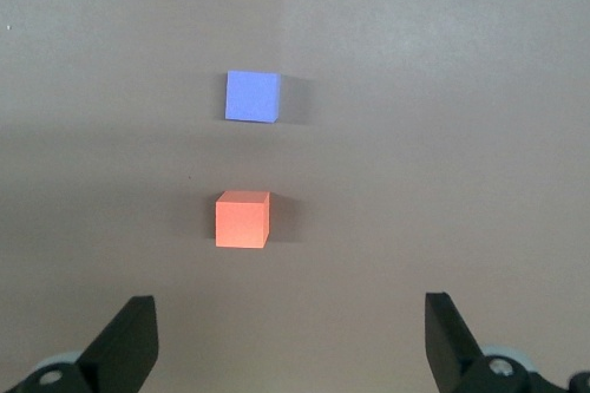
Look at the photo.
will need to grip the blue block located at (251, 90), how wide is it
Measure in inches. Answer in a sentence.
Edge to edge, the blue block located at (251, 90) spans 2.5 inches.
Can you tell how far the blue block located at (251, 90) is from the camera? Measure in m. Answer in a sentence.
From the viewpoint of this photo, the blue block located at (251, 90) is 0.557 metres away.
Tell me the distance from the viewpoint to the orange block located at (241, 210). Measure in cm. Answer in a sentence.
From where the picture was taken, the orange block located at (241, 210) is about 58.1 centimetres away.
